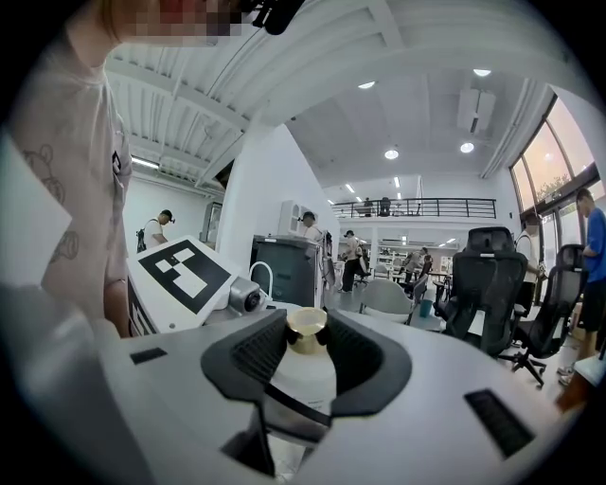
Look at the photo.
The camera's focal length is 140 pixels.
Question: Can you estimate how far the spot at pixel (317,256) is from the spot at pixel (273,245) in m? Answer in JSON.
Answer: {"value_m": 0.46}

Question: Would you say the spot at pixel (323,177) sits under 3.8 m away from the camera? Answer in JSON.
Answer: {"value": false}

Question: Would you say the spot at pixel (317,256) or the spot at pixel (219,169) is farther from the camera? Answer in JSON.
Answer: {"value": "spot at pixel (219,169)"}

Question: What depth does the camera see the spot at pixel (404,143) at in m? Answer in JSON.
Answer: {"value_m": 4.07}

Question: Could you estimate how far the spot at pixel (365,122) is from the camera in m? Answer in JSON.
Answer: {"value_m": 3.76}

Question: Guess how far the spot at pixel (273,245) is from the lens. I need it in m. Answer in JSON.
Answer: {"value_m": 1.28}

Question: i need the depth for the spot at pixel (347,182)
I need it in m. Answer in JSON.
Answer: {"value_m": 6.28}

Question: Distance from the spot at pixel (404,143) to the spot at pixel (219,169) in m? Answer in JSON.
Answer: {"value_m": 6.06}

